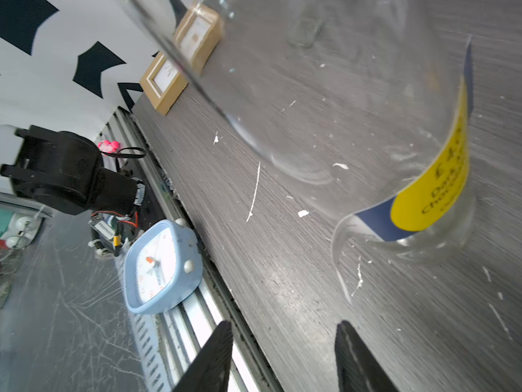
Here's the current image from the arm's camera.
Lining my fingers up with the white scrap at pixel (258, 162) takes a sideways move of 3.8 cm to the left.
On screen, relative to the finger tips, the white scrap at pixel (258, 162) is higher.
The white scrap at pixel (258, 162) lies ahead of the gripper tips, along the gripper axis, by 21.8 cm.
